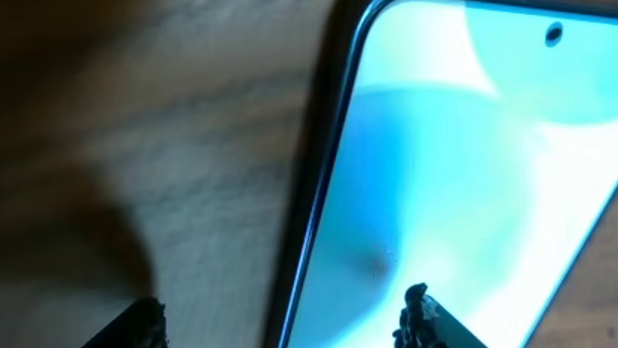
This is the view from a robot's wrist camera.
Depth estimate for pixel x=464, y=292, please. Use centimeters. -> 11.8 centimeters
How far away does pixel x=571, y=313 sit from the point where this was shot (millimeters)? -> 158 millimeters
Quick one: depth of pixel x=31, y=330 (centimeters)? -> 9.2 centimeters
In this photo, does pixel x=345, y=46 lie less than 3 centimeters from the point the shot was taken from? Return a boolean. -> false
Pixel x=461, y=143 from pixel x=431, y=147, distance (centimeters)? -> 0.6 centimeters
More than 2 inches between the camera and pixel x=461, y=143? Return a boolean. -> true
